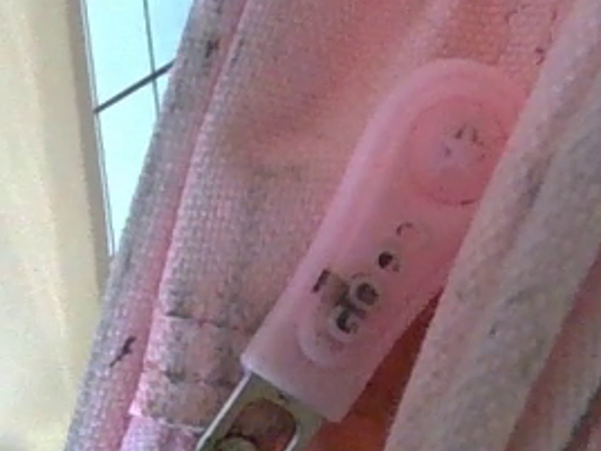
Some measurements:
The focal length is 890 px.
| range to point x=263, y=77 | 7.5 cm. |
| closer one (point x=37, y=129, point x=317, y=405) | Point x=317, y=405. |
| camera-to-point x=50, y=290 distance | 65.6 cm. |
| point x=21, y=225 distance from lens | 65.0 cm. |
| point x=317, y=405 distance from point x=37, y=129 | 62.6 cm. |
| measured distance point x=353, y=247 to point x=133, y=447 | 2.6 cm. |
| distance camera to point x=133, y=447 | 7.5 cm. |
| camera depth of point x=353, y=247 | 7.1 cm. |
